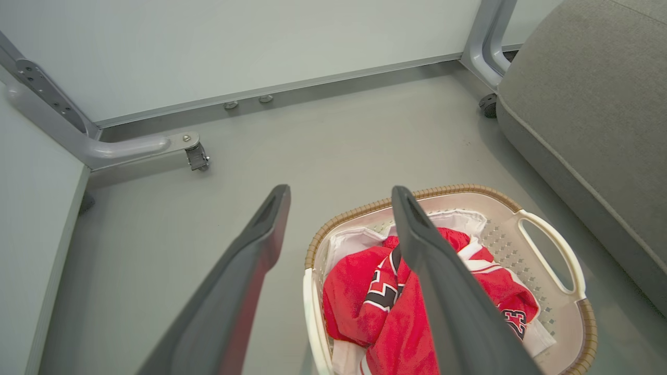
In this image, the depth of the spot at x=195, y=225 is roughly 518 mm.
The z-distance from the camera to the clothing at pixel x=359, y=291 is 273 mm.
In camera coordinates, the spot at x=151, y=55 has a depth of 508 mm.
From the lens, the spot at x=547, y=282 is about 309 mm away.
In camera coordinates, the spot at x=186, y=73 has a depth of 555 mm.
